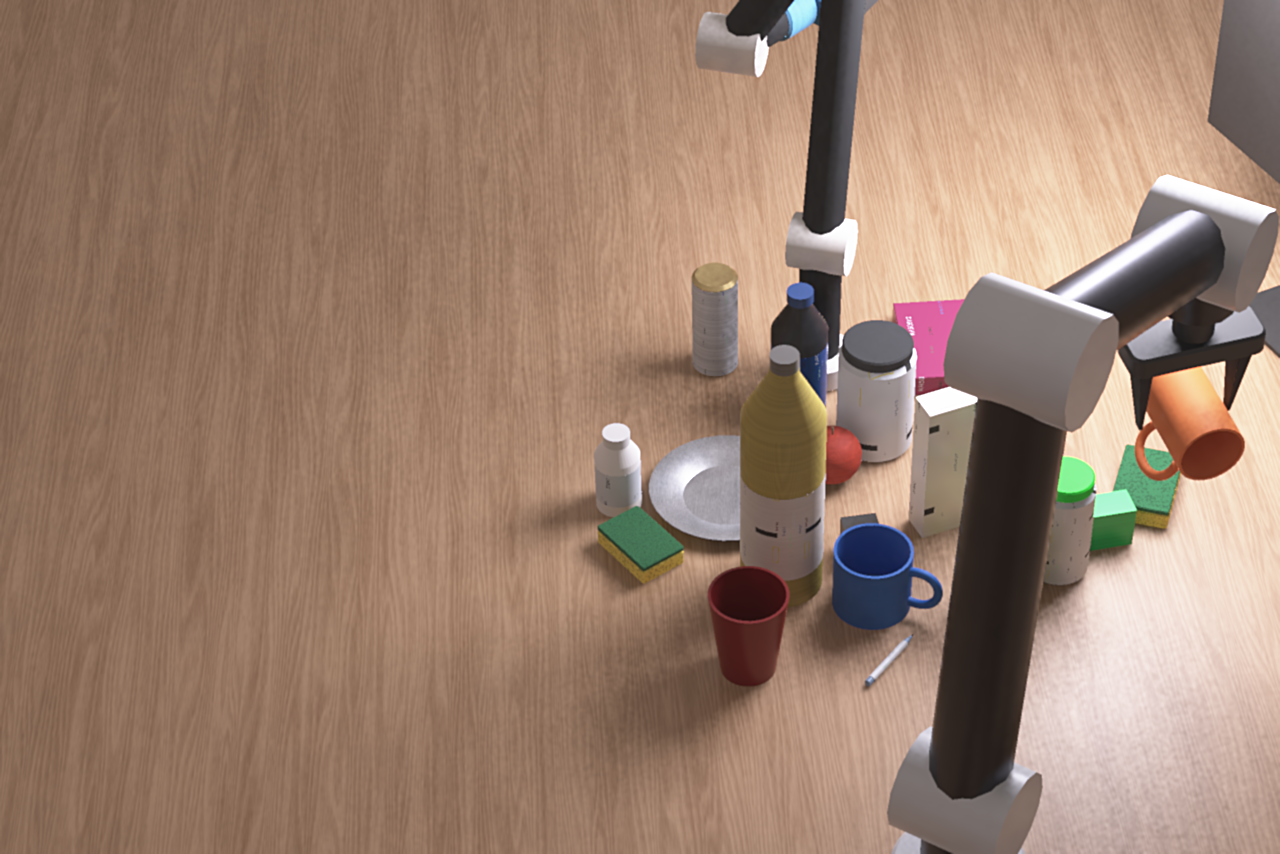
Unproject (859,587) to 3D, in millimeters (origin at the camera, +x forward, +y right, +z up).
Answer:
(2787, 227, -166)

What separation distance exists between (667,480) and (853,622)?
0.294 m

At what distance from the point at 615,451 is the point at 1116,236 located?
0.787 m

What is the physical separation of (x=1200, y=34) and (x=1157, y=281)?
56.42 inches

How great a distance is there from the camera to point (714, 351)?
3.111 metres

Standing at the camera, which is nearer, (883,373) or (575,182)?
(883,373)

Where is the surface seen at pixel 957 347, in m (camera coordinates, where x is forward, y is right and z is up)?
(2.169, 0.256, 0.064)

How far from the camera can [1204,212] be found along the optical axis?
248.2 centimetres

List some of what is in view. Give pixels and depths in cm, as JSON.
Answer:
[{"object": "bottle", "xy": [784, 477], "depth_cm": 272.9}, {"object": "mug", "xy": [1190, 428], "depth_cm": 263.9}]

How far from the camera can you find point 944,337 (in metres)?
3.144

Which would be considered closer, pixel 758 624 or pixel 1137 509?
pixel 758 624

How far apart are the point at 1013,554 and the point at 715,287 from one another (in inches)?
34.02

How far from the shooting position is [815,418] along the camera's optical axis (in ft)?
8.884

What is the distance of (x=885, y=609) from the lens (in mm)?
2805

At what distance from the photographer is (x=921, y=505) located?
2.902m

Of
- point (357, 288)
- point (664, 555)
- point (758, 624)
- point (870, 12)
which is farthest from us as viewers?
point (870, 12)

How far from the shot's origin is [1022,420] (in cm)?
218.5

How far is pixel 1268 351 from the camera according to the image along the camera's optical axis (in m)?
3.153
